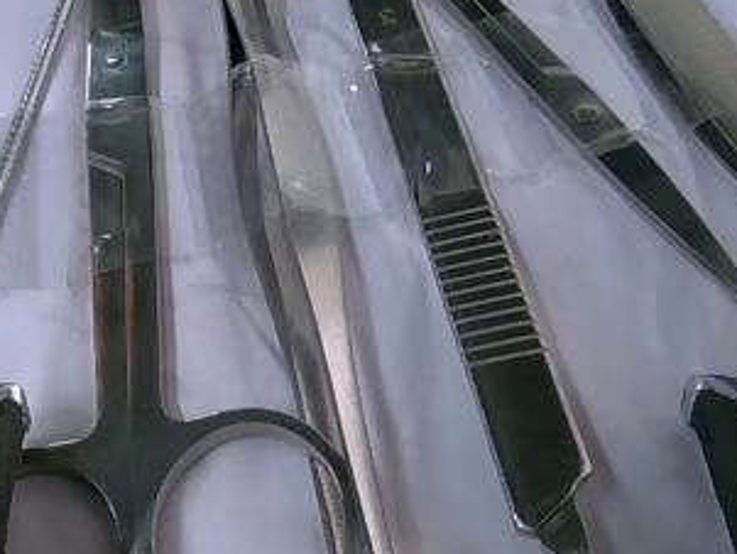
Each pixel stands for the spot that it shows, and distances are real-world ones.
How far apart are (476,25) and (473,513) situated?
0.074 meters

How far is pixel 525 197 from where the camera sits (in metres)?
0.119

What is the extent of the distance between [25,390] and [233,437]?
0.079 ft

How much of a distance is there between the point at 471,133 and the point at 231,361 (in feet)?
0.144

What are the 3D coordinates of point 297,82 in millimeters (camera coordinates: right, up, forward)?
(-10, 26, 133)

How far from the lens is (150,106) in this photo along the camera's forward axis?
0.429ft

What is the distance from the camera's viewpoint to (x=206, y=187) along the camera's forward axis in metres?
0.121

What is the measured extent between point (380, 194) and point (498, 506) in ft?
0.139

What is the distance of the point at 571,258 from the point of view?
11.3cm

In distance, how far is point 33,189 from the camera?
12.2 centimetres

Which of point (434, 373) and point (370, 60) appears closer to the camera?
point (434, 373)

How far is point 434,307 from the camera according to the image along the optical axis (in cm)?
10.8

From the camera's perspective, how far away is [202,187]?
0.121m

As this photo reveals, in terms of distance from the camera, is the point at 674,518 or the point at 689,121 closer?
the point at 674,518

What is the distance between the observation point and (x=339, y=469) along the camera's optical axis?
0.098 meters

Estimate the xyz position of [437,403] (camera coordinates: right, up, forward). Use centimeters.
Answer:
(0.7, -1.3, 10.1)

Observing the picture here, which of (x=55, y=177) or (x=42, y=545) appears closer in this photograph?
(x=42, y=545)

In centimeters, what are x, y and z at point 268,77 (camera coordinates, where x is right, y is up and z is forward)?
(-1.4, 2.7, 13.4)

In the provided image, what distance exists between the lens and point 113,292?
4.38 inches

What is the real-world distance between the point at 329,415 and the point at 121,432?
2.2 cm

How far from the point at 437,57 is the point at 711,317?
0.052 metres
